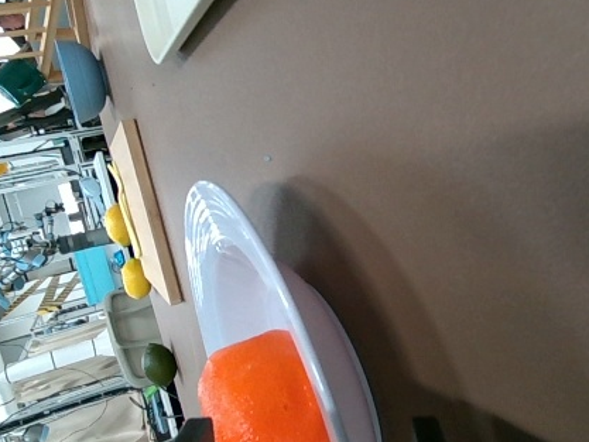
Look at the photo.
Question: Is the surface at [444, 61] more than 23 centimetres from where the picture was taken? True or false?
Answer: False

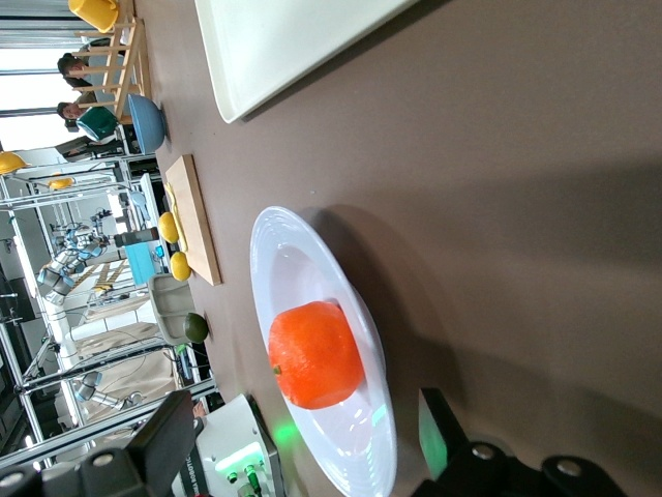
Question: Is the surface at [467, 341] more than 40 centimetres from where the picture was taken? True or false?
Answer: False

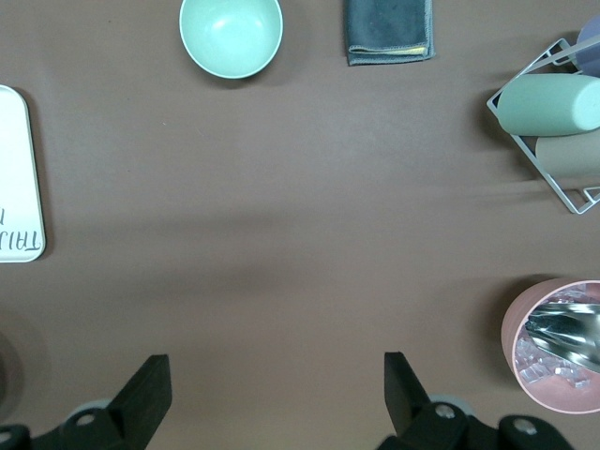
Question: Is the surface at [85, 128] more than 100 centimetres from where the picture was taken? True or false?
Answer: False

